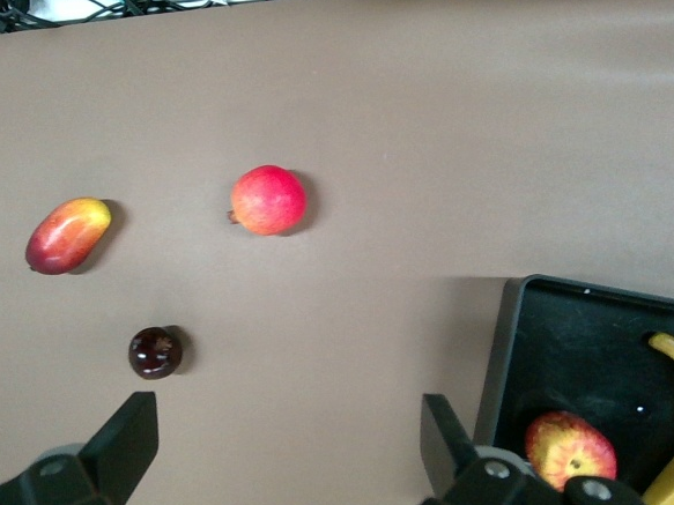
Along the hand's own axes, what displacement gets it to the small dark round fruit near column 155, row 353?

Left by 0.174 m, down by 0.088 m, forward by 0.337 m

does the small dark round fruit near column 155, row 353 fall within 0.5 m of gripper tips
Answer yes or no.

Yes

